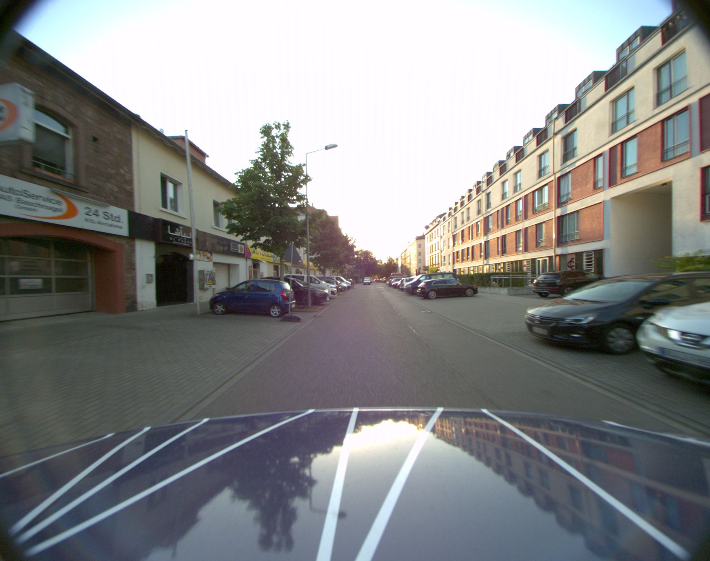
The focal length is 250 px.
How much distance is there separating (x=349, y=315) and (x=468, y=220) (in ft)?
130

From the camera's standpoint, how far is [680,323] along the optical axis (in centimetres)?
343

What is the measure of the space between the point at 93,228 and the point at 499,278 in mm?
24447

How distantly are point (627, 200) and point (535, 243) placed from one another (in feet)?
27.2

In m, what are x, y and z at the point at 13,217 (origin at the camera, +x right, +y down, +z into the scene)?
(-8.93, -1.72, 6.49)

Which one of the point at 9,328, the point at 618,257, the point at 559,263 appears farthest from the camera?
the point at 559,263

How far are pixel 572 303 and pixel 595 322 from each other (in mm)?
1497

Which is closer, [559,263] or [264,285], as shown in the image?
[264,285]

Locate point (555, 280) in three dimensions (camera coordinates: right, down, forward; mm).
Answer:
(11387, -172, 14251)

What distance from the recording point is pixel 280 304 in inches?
398

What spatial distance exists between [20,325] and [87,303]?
190cm

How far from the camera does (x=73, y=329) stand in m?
7.29

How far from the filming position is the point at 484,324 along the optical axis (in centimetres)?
885

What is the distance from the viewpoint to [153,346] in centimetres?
604

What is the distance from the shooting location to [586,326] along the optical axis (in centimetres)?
469

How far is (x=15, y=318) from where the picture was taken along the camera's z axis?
737 cm

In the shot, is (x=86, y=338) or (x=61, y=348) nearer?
(x=61, y=348)

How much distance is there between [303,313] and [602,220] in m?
22.2

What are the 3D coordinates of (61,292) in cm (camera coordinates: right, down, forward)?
(-1004, 32, 848)

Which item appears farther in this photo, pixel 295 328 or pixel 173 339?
pixel 295 328

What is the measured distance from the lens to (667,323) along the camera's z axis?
3541 millimetres

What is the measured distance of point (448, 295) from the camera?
17949mm

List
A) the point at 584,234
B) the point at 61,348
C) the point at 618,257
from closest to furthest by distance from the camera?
the point at 61,348 < the point at 618,257 < the point at 584,234
